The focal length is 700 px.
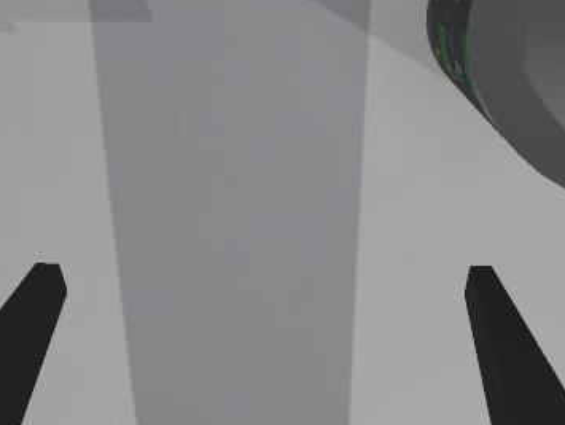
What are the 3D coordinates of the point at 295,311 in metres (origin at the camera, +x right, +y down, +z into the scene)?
(0.006, 0.042, 0.299)

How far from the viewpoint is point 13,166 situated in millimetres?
295

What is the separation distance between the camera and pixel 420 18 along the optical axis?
25.7cm

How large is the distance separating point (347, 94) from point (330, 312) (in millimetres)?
93

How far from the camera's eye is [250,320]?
0.303 m

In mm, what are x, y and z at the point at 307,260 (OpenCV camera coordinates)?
(11, 20, 292)

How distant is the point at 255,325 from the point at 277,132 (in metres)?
0.085

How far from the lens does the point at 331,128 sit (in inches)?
10.77

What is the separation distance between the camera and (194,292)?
30.2 centimetres

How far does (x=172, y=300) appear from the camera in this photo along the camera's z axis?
305mm

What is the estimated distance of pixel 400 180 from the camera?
276 mm

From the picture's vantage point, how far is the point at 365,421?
311mm

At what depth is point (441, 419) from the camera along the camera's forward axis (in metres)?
0.306

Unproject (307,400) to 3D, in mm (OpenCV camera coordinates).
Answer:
(12, 83, 311)
